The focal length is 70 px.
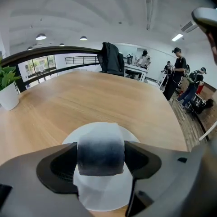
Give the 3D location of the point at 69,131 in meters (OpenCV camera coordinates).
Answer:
(-0.083, 0.051, 0.129)

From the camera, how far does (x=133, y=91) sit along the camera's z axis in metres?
0.341

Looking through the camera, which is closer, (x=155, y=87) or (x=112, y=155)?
(x=112, y=155)

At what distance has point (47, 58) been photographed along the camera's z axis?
3759mm

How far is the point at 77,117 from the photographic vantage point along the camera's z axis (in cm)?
16.4

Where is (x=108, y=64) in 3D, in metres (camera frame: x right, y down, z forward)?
(0.017, -0.725, 1.017)

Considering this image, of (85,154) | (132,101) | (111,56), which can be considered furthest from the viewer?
(111,56)

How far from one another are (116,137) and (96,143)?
3.0 cm

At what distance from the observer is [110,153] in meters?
0.080

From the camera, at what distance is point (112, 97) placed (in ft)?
0.850

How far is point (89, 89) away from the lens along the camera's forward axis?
289mm

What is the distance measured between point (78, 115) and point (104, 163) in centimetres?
13.3

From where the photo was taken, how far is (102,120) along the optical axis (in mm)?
167

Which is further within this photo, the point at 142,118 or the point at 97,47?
the point at 97,47

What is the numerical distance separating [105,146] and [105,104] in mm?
153

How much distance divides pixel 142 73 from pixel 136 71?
14.7cm

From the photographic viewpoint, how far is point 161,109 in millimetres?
253

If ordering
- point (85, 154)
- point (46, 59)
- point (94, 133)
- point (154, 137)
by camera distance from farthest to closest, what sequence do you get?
point (46, 59) > point (154, 137) > point (94, 133) > point (85, 154)

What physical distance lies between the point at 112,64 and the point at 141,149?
125.8 centimetres

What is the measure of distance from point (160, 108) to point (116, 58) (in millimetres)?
1207

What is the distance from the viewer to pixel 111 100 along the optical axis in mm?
244

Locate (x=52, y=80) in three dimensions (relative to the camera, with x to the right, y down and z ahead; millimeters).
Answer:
(-385, -197, 359)
